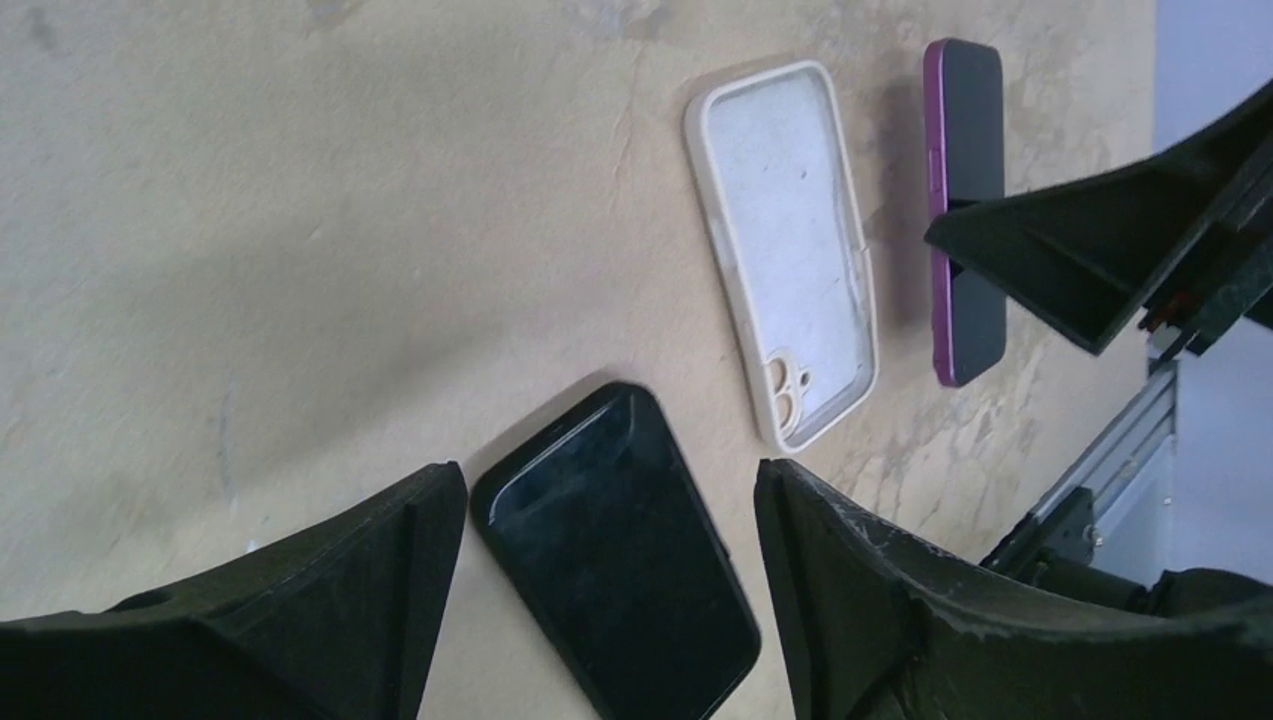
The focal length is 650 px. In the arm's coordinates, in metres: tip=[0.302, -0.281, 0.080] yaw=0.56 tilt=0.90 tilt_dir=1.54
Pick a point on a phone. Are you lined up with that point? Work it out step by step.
Phone: at (590, 513)
Going straight down, the gripper lands at: (493, 422)
Offset right in the picture ~ 0.030 m
Offset up in the picture ~ -0.034 m
Picture right, in the arm's axes = (cos(yaw), sin(yaw)) = (cos(0.56), sin(0.56)) = (0.847, 0.531)
Picture up, in the arm's axes = (-sin(yaw), cos(yaw)) = (-0.531, 0.847)
Move = offset right * picture right + offset up * picture up = 0.030 * (0.847, 0.531) + (-0.034) * (-0.531, 0.847) = (0.043, -0.013) m
Goal = tip + move = (0.302, -0.281) + (0.043, -0.013) = (0.345, -0.294) m
Distance to move = sqrt(0.043**2 + (-0.013)**2) = 0.045 m
Lined up (within 0.02 m)? 0.045 >= 0.02, so no
